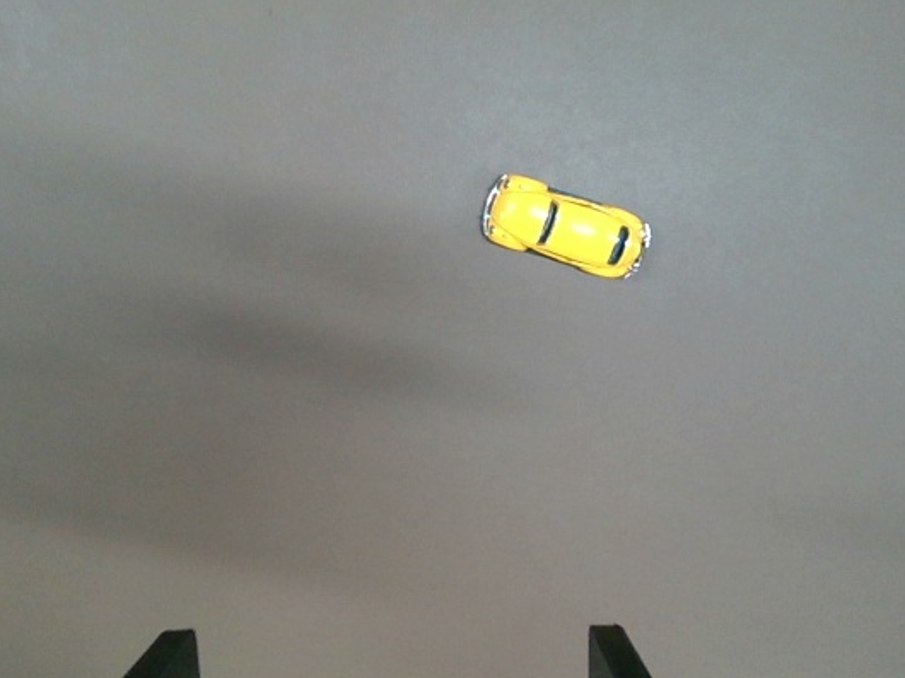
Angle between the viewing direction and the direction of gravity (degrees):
13
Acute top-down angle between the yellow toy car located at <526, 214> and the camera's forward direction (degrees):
77
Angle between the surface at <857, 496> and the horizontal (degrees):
0
